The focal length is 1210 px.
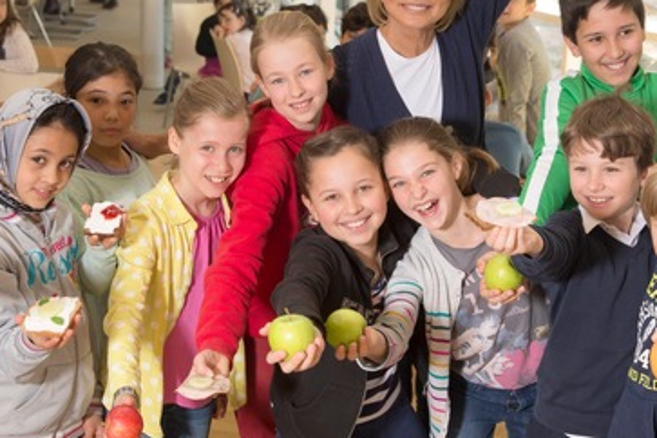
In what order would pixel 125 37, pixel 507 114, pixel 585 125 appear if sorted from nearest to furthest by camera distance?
pixel 585 125 → pixel 507 114 → pixel 125 37

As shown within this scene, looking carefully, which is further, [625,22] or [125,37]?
[125,37]

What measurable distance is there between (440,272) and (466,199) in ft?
0.60

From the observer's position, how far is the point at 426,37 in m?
2.90

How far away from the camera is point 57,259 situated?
8.22 ft

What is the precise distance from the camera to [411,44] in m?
2.89

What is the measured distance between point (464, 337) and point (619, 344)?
0.36 meters

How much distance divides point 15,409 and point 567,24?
1.54 metres

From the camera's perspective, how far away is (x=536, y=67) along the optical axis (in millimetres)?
5365

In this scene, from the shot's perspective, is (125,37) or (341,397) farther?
(125,37)

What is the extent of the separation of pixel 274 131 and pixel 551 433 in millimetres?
883

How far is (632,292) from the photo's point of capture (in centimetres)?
241

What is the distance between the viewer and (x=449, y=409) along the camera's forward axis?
8.75ft

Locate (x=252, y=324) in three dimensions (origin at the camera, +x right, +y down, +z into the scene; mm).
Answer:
(-163, 227, 2620)

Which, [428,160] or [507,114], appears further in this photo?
[507,114]

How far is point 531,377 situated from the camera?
2.70 metres

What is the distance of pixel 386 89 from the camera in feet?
9.40

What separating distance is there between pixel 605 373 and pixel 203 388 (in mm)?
824

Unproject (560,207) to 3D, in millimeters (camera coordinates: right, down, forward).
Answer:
(552, -28, 2865)

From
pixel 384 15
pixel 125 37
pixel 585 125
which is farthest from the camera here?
pixel 125 37

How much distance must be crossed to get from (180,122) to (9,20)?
3.71m

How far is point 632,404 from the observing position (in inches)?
92.5

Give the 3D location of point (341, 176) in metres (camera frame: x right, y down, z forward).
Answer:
(0.03, -0.09, 2.46)
